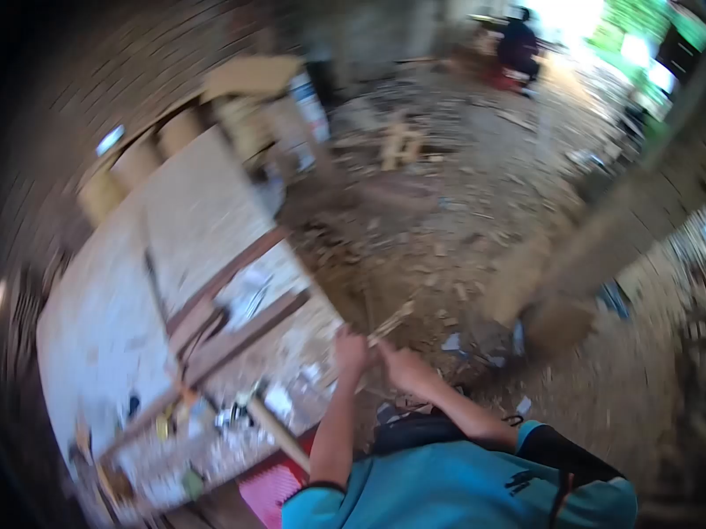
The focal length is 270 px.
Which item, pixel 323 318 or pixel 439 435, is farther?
pixel 323 318

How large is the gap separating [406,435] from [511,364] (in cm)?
113.0

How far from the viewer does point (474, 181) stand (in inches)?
68.95

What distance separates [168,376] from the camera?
22.70 inches

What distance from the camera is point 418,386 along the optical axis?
39.0cm

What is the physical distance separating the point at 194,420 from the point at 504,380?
1386 millimetres

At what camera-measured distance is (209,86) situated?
1.448 m

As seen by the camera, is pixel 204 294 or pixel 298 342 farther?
pixel 204 294

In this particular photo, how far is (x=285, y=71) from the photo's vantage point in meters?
1.523

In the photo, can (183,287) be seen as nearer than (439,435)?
No

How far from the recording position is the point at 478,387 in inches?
46.65

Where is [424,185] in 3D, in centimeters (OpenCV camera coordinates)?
(47.6, -53.7, 172.8)

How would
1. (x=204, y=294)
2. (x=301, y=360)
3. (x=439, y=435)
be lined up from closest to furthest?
(x=439, y=435) < (x=301, y=360) < (x=204, y=294)

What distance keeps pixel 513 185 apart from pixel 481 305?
3.439 ft

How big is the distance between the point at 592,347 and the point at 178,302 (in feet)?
6.859

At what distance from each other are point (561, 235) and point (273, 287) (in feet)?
4.881

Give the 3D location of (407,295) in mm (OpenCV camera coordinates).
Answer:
(284, 160, 1392)

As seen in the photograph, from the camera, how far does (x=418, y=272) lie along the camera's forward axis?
149.2cm

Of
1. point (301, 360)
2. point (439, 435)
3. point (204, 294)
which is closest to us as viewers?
point (439, 435)

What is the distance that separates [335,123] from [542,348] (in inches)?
92.75

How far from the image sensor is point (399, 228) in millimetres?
1643

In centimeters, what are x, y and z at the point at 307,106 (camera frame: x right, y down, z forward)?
(-36.8, -118.1, 177.3)

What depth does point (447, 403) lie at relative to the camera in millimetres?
359
